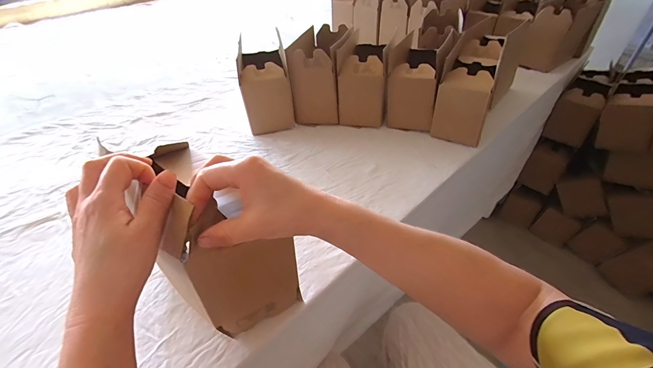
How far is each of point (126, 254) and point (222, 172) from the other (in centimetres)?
9.5

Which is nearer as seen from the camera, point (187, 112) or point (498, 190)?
point (187, 112)

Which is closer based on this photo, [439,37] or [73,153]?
[73,153]

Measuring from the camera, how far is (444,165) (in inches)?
26.63

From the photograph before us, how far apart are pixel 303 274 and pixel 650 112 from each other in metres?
1.090

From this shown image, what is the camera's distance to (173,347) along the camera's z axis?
1.317ft

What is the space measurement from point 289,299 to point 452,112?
546 mm

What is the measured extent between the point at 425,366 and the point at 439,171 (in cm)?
37.2

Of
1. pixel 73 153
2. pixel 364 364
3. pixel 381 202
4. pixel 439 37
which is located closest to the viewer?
pixel 381 202

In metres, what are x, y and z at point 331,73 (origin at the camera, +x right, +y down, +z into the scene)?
(0.013, -0.252, 0.721)

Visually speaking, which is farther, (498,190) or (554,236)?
(554,236)

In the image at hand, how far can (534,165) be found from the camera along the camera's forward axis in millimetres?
1170

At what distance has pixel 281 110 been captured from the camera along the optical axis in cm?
76.4

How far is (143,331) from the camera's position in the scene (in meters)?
0.411

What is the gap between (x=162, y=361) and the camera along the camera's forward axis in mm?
386

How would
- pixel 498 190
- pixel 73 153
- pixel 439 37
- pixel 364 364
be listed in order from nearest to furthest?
pixel 73 153 → pixel 439 37 → pixel 364 364 → pixel 498 190

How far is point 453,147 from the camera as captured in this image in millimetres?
727

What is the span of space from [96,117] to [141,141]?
0.192 meters

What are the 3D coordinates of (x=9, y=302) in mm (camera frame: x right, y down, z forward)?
(-452, 168, 450)

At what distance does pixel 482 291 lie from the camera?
0.292 metres

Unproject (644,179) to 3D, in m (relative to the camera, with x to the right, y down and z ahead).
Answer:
(1.000, -0.013, 0.992)

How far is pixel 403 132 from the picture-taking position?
0.774m

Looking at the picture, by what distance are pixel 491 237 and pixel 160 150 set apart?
1465mm
